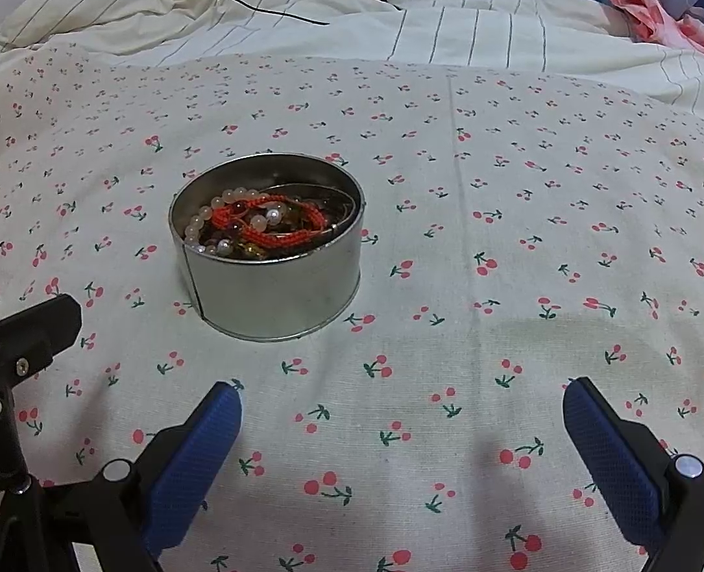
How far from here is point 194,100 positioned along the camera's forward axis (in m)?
0.35

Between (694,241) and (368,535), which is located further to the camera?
(694,241)

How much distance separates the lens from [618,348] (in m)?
0.16

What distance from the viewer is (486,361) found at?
0.17 metres

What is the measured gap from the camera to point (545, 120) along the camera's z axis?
1.095 feet

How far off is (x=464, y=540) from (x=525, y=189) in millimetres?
227

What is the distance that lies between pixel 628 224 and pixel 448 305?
0.15 metres

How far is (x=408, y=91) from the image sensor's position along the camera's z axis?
359 mm

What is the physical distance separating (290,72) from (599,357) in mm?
424

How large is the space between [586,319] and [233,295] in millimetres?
168

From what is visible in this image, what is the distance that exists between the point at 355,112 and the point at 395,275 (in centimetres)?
20.2

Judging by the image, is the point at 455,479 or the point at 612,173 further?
the point at 612,173

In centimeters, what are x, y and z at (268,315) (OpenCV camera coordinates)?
(-3.8, 1.3, 17.8)

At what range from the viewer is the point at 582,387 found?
89 millimetres

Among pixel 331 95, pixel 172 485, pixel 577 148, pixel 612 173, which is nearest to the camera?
pixel 172 485

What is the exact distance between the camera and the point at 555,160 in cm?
28.7

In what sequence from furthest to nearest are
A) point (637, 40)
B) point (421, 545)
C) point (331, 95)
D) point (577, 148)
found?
point (637, 40) → point (331, 95) → point (577, 148) → point (421, 545)

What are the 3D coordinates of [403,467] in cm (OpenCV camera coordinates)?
(1.8, 7.1, 14.4)

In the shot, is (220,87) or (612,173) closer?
(612,173)

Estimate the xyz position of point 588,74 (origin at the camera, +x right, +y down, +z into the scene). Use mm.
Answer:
(341, -315, 456)

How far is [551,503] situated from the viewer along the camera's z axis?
12.2 cm

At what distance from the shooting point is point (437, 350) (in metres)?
0.17

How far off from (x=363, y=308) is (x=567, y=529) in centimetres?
13.7
